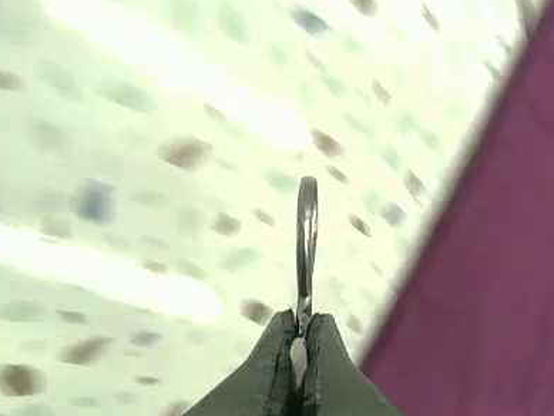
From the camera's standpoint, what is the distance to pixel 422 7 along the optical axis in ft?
1.156

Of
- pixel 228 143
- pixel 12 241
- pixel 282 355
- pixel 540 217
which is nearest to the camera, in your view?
pixel 282 355

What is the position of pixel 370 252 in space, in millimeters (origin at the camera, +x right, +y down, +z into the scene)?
(67, 32, 388)

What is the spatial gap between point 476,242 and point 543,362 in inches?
8.38

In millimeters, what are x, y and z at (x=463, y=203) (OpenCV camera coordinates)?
(144, -4, 418)

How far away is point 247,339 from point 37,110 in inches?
7.11

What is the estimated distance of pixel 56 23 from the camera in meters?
0.256

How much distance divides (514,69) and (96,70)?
0.987 ft

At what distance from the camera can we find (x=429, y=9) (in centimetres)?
35.5

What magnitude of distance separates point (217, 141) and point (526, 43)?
0.846ft

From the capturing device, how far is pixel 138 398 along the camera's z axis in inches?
12.89

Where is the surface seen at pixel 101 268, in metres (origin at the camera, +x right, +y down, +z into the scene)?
(-0.089, 0.031, 0.296)

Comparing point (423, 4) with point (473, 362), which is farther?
point (473, 362)

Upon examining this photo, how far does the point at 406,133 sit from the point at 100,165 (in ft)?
0.654

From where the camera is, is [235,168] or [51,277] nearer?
[51,277]

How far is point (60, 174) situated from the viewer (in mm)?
273

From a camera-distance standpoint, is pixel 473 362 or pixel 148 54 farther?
pixel 473 362

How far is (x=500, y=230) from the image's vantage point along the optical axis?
0.452 meters

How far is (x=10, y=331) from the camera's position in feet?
0.925

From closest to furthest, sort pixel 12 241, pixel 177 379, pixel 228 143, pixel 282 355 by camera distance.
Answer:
pixel 282 355 → pixel 12 241 → pixel 228 143 → pixel 177 379

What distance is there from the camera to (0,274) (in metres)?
0.273

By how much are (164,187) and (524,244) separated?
33.4 centimetres

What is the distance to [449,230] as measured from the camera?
1.374ft
